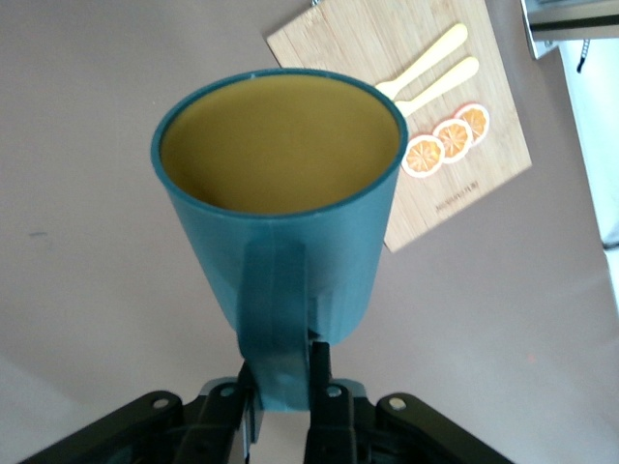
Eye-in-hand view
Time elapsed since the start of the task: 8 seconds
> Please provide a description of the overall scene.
A black gripper holds a blue cup with a yellowish interior by its handle. Behind it, a light wooden board bearing images of utensils and orange slices lies on a plain greyish-brown surface. Part of a metallic object is visible at the upper right.
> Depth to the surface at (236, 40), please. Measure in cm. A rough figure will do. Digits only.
41
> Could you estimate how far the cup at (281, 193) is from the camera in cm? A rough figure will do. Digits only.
17
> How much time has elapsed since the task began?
A total of 8 seconds has elapsed since the task began.
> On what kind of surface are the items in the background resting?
A plain greyish-brown surface
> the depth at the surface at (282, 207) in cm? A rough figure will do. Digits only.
18
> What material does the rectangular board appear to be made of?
The rectangular board appears to be made of light-coloured wood.
